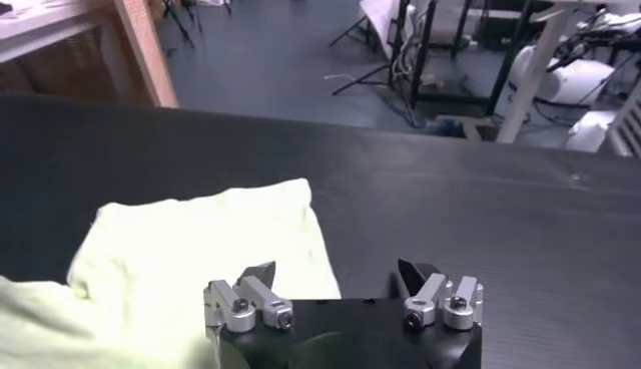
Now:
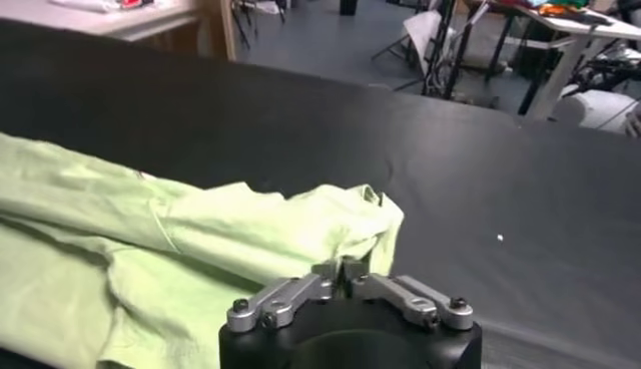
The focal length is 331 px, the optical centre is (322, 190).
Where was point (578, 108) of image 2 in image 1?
[554, 81]
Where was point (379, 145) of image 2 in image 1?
[348, 276]
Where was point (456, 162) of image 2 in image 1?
[500, 299]
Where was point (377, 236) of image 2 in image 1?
out of view
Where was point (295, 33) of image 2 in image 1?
[245, 25]
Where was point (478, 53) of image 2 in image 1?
[441, 29]
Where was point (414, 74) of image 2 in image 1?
[377, 57]
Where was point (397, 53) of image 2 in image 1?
[356, 37]
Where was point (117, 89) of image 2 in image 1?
out of view
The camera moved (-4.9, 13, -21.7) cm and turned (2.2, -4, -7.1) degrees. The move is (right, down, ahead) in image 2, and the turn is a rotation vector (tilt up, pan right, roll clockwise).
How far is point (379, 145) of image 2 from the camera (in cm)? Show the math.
In image 1: (348, 276)
Lens distortion: small
With the camera's turn undone = (348, 276) rotated by (-2.2, 4, 7.1) degrees = (360, 294)
Disparity in y = 294 - 145 = 149 px
Pixels from centre = 294 - 190 = 104 px
Depth = (focal length · move down - pixels from centre · move ahead) / disparity = (331 · 13 - 104 · (-21.7)) / 149 = (4303 - (-2256.8)) / 149 = 6559.8 / 149 = 44.0 cm
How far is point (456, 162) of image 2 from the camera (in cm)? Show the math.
In image 1: (500, 299)
Lens distortion: small
With the camera's turn undone = (500, 299) rotated by (-2.2, 4, 7.1) degrees = (517, 342)
Disparity in y = 342 - 162 = 180 px
Pixels from centre = 342 - 190 = 152 px
Depth = (focal length · move down - pixels from centre · move ahead) / disparity = (331 · 13 - 152 · (-21.7)) / 180 = (4303 - (-3298.4)) / 180 = 7601.4 / 180 = 42.2 cm
